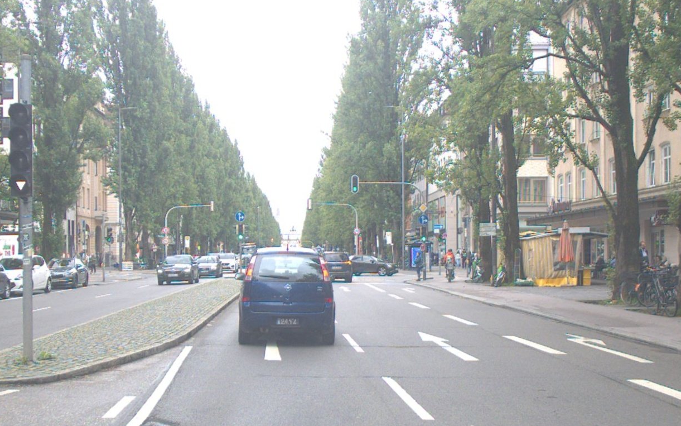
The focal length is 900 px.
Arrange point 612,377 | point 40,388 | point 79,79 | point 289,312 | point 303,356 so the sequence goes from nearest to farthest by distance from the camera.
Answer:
point 40,388, point 612,377, point 303,356, point 289,312, point 79,79

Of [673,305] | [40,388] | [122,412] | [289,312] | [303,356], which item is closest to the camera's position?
[122,412]

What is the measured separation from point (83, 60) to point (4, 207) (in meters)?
10.7

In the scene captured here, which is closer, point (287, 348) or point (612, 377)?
point (612, 377)

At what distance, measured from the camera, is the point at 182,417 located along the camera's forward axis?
8393 millimetres

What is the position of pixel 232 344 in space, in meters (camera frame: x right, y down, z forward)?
(-1.85, 2.15, 15.31)

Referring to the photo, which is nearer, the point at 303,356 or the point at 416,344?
the point at 303,356

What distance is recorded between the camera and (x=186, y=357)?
1338 cm

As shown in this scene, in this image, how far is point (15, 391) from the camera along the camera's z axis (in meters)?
9.65

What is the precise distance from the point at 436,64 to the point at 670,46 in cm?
3063

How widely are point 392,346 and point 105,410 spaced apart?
24.2ft

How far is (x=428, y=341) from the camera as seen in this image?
15894mm

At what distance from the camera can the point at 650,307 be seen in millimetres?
24149

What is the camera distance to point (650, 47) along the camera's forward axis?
2124cm

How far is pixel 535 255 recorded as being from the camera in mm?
41281

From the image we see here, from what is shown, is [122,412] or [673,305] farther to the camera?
[673,305]

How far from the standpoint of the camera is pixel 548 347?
15.2m

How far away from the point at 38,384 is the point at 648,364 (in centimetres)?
835

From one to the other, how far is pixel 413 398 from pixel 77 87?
5358cm

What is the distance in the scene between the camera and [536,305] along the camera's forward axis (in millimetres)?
26857

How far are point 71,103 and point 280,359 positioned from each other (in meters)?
52.8

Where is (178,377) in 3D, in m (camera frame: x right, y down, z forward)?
(-2.07, 1.99, 11.37)

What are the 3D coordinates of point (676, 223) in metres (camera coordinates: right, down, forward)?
(8.73, 0.26, 23.75)
